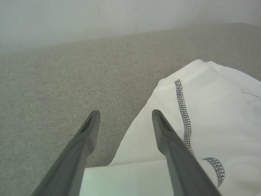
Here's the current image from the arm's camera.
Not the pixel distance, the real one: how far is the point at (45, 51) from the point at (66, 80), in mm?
Close to 97 mm.
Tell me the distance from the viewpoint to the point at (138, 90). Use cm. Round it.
It's roughly 21 cm from the lens.
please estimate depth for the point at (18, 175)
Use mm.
Roughly 134 mm.
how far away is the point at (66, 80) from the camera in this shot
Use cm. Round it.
21 cm or so.
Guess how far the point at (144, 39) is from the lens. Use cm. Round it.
I'd estimate 30 cm.
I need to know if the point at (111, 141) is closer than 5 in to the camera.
no
